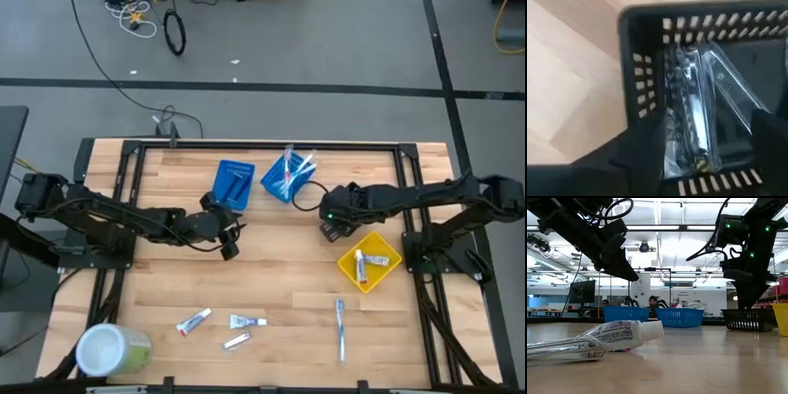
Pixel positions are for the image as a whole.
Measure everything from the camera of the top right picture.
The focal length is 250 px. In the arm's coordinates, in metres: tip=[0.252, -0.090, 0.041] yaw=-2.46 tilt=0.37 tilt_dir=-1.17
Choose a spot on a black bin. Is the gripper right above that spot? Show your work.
Black bin: pixel (768, 81)
Where the gripper would land: (701, 106)
Error right in the image ≈ 0.048 m
Error up in the image ≈ 0.014 m
Image right, in the arm's axes = (cos(yaw), sin(yaw)) = (cos(-2.46), sin(-2.46)) = (-0.777, -0.630)
Image up, in the arm's axes = (-sin(yaw), cos(yaw)) = (0.630, -0.777)
Move = error right × image right + error up × image up = 0.048 × (-0.777, -0.630) + 0.014 × (0.630, -0.777) = (-0.028, -0.041) m
Target = tip + move = (0.252, -0.090) + (-0.028, -0.041) = (0.224, -0.131) m
Distance to move = √((-0.028)² + (-0.041)²) = 0.050 m
Lined up (within 0.02 m)? 0.050 ≥ 0.02, so no
